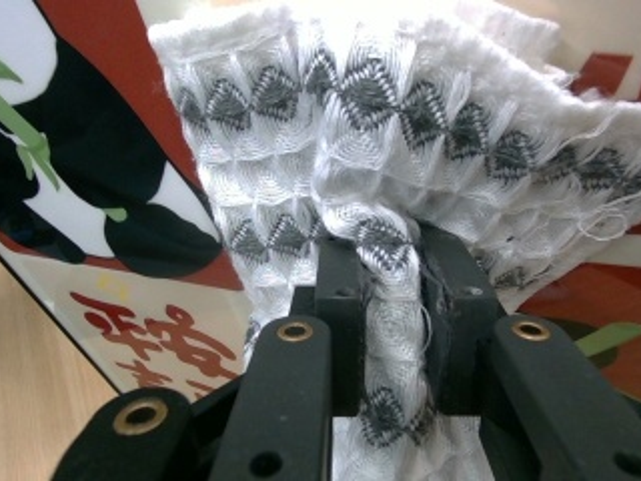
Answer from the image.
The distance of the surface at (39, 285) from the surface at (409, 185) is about 223 mm.
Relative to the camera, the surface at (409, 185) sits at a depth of 84 mm.
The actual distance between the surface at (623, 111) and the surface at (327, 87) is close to 49 mm.
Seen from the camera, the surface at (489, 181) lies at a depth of 82 mm.
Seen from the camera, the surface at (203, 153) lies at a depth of 93 mm.
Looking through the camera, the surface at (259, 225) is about 97 mm away.
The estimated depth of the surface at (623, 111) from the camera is 65 mm.
